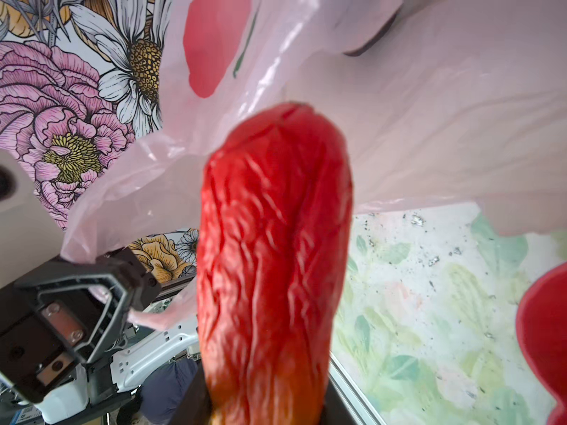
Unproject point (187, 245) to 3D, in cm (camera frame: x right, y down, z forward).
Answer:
(-30.3, 9.8, 71.4)

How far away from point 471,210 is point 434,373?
0.158m

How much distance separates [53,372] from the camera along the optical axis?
0.428ft

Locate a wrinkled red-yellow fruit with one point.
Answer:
(272, 239)

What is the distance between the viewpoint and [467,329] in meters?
0.218

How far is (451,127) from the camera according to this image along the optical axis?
0.669ft

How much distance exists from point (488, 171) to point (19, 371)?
1.078 feet

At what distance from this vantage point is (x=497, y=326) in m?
0.201

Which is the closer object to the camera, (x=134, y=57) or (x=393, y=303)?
(x=393, y=303)

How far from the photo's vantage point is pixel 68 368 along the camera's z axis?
13.7cm

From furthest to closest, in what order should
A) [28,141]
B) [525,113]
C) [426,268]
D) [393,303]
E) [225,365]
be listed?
[28,141] > [393,303] > [426,268] > [525,113] > [225,365]

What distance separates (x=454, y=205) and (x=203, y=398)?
8.87 inches

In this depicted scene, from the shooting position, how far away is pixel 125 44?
1.368 ft

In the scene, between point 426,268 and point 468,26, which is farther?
point 426,268

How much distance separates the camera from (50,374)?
12.9cm

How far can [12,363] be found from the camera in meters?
0.116

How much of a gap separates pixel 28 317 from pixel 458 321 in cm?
32.3

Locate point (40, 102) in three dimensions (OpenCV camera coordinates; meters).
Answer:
(-0.421, -0.178, 0.381)
